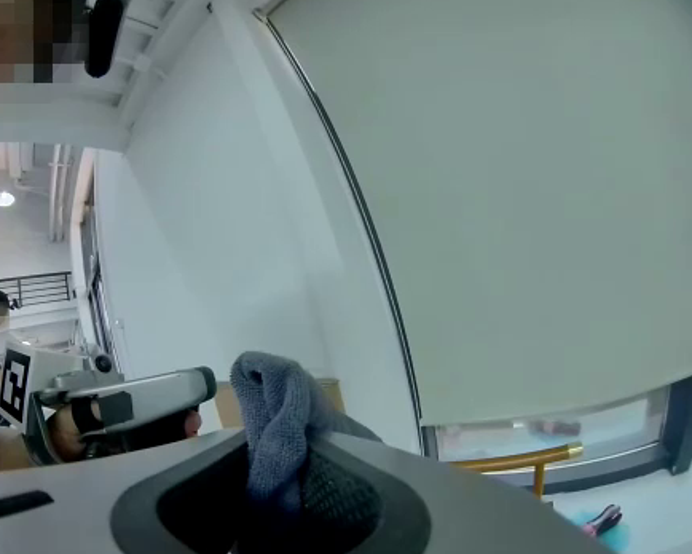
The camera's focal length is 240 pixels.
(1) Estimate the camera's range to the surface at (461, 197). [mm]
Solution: It's roughly 637 millimeters from the lens.
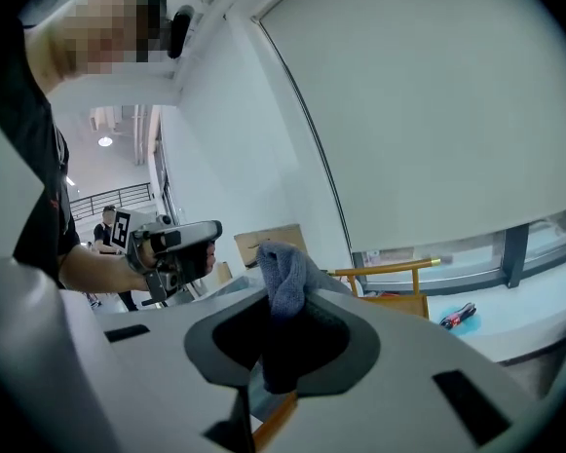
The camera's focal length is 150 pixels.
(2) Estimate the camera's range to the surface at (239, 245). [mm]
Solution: It's roughly 1042 millimeters from the lens.
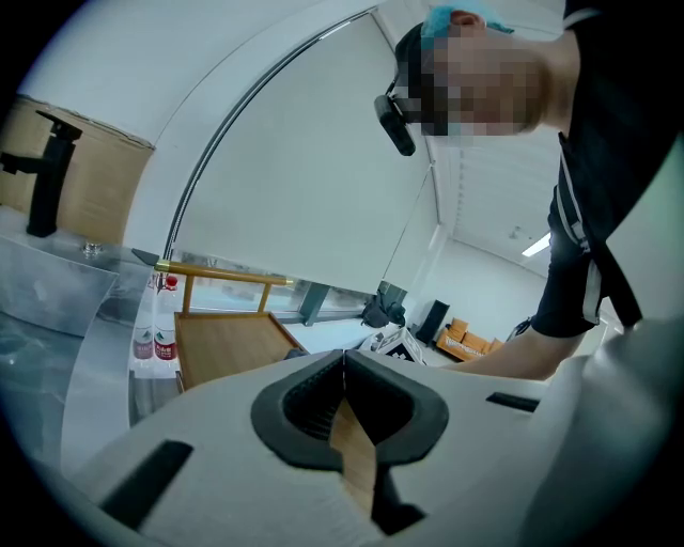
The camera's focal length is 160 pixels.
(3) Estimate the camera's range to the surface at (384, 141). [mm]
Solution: It's roughly 968 millimeters from the lens.
